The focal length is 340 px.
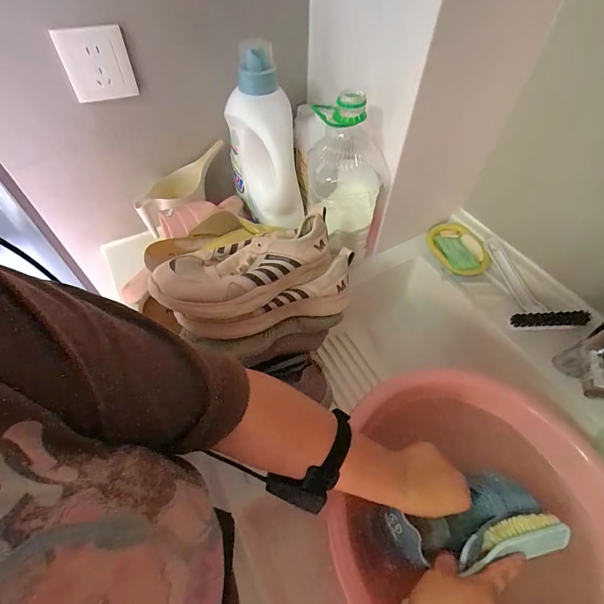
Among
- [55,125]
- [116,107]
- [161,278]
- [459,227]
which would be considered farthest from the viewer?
[459,227]

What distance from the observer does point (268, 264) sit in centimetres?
44.7

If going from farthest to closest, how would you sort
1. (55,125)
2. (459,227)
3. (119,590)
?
(459,227), (55,125), (119,590)

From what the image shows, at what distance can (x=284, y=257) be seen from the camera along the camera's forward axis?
0.454m

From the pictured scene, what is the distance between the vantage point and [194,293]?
38.9 cm

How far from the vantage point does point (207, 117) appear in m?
0.575

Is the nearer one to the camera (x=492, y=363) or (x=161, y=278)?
(x=161, y=278)

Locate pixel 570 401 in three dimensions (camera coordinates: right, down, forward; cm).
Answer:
(43.4, 16.1, 54.6)

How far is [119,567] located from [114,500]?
31 millimetres

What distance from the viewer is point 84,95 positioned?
0.514m

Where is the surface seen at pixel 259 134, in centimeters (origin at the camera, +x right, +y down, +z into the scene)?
(-7.0, -27.6, 55.5)

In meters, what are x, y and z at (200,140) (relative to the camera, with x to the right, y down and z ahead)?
(-0.188, -0.298, 0.624)

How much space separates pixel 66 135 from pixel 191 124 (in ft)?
0.740

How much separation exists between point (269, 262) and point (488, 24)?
42.3 centimetres

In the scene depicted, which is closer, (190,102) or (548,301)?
(190,102)

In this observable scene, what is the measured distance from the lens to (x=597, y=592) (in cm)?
39.0

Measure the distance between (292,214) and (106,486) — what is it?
513mm

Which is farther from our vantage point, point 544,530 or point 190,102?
point 190,102

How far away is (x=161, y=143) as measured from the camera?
0.602m

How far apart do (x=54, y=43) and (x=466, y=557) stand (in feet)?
2.758

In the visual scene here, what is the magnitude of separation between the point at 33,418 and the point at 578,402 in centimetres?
69.2

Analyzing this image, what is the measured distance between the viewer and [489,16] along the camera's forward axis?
0.433m

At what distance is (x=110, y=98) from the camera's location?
0.511 meters
